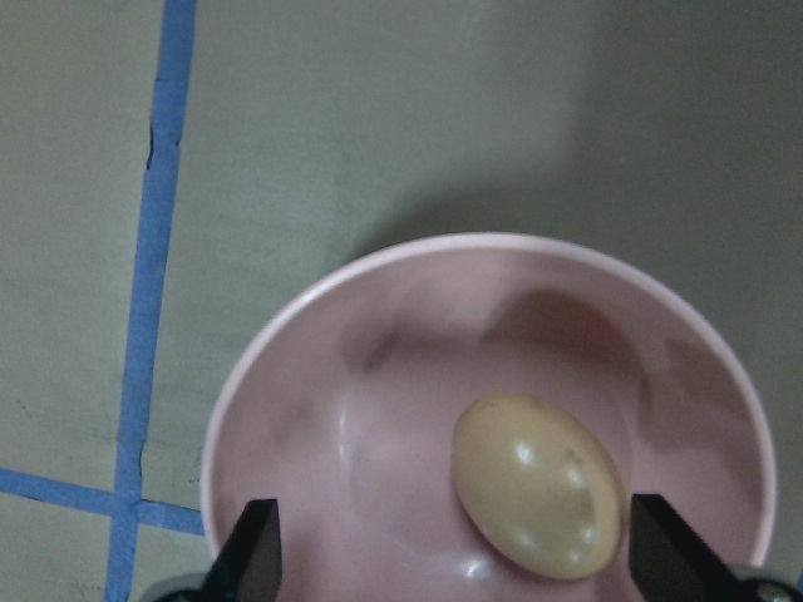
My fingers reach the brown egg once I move 0.023 metres right, 0.010 metres up and 0.002 metres back.
